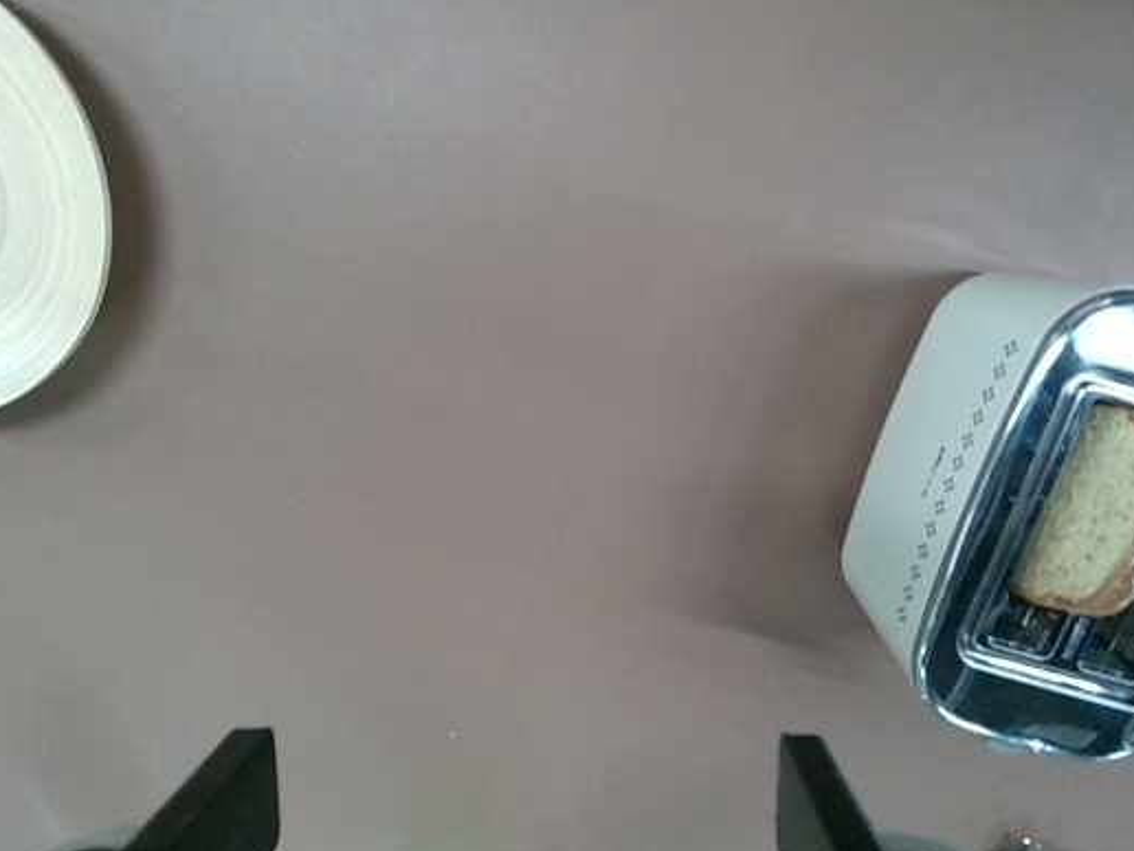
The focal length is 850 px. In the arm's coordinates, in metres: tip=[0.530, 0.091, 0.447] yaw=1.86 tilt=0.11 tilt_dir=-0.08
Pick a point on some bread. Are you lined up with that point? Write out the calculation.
Bread: at (1110, 515)
Where the gripper would land: (596, 389)
Offset right in the image ~ 0.253 m
Offset up in the image ~ -0.033 m
Image right, in the arm's axes = (cos(yaw), sin(yaw)) = (cos(1.86), sin(1.86)) = (-0.285, 0.958)
Image up, in the arm's axes = (-sin(yaw), cos(yaw)) = (-0.958, -0.285)
Move = offset right * image right + offset up * image up = 0.253 * (-0.285, 0.958) + (-0.033) * (-0.958, -0.285) = (-0.040, 0.252) m
Target = tip + move = (0.530, 0.091) + (-0.040, 0.252) = (0.490, 0.343) m
Distance to move = sqrt((-0.040)**2 + 0.252**2) = 0.255 m
Lined up (within 0.02 m)? 0.255 >= 0.02, so no
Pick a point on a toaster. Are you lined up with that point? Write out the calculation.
Toaster: at (1018, 352)
Where the gripper would land: (596, 389)
Offset right in the image ~ 0.219 m
Offset up in the image ~ 0.042 m
Image right, in the arm's axes = (cos(yaw), sin(yaw)) = (cos(1.86), sin(1.86)) = (-0.285, 0.958)
Image up, in the arm's axes = (-sin(yaw), cos(yaw)) = (-0.958, -0.285)
Move = offset right * image right + offset up * image up = 0.219 * (-0.285, 0.958) + 0.042 * (-0.958, -0.285) = (-0.103, 0.198) m
Target = tip + move = (0.530, 0.091) + (-0.103, 0.198) = (0.427, 0.289) m
Distance to move = sqrt((-0.103)**2 + 0.198**2) = 0.223 m
Lined up (within 0.02 m)? 0.223 >= 0.02, so no
